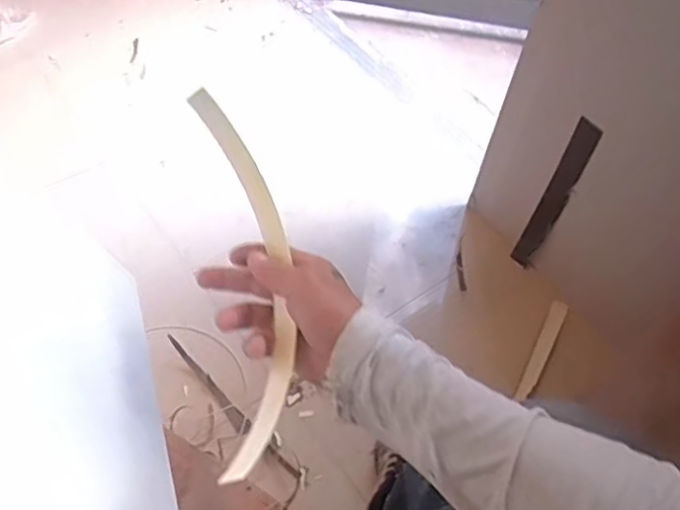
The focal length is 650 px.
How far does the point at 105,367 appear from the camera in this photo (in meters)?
0.51

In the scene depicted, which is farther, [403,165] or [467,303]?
[403,165]

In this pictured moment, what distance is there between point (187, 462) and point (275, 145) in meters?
0.76

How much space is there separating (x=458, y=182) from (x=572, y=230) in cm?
29.2

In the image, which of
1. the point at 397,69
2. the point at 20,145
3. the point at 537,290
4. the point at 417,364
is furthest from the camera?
the point at 397,69

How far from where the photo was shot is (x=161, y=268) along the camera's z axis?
3.748 feet

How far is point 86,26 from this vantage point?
60.69 inches

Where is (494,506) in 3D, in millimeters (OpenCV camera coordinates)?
(97, 157, 408)

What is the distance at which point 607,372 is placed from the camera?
1.05 m

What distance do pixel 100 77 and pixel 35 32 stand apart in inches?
9.16

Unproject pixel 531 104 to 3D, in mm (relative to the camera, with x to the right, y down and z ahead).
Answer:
(309, -244, 1054)

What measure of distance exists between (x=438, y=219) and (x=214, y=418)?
1.820ft

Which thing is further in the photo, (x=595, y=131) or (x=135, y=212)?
(x=135, y=212)

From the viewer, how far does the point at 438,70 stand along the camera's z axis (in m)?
1.57

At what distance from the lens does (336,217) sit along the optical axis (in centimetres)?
136.6

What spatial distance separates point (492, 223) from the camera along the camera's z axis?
48.00 inches

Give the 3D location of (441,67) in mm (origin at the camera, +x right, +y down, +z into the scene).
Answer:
(246, -455, 1584)

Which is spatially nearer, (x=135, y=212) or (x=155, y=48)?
(x=135, y=212)

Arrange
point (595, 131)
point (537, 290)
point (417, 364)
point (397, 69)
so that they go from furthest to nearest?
point (397, 69) → point (537, 290) → point (595, 131) → point (417, 364)

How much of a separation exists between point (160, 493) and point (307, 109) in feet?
3.43

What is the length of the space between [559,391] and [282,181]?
69.5 cm

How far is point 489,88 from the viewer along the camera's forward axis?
151.3cm

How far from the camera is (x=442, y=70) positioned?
5.165 ft
